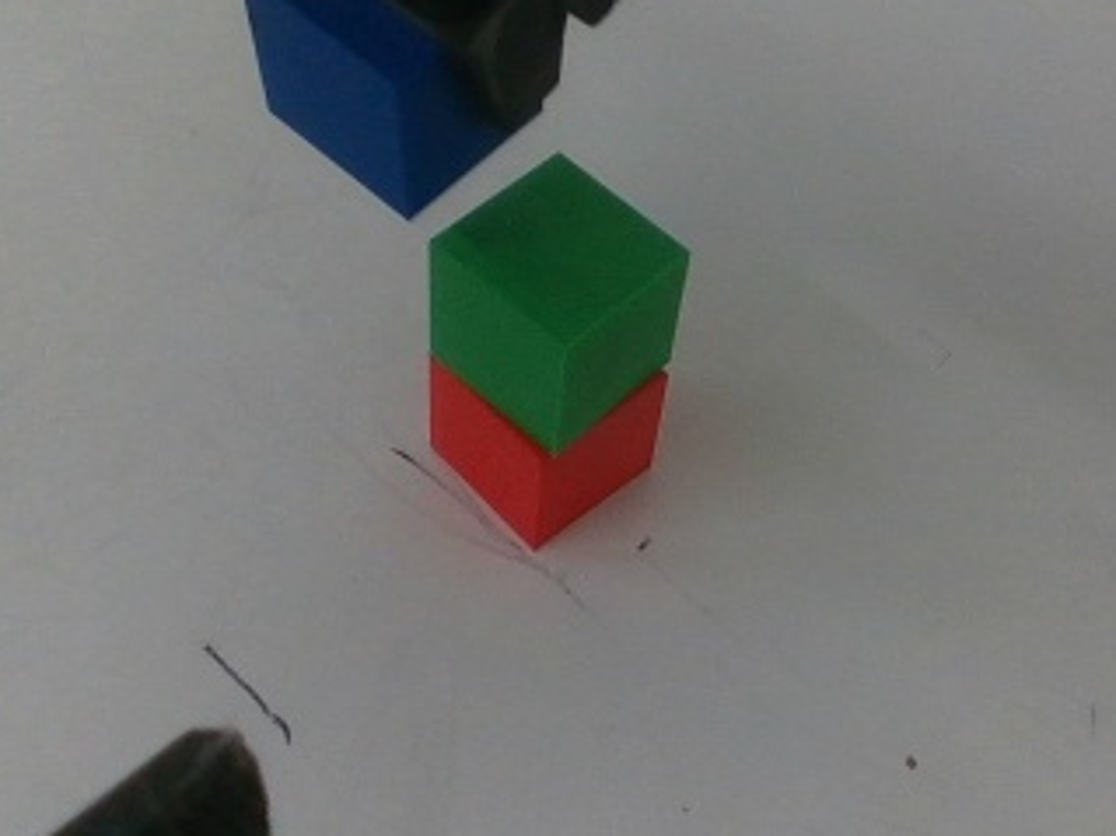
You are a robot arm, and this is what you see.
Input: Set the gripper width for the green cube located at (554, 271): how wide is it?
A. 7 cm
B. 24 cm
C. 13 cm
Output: A. 7 cm
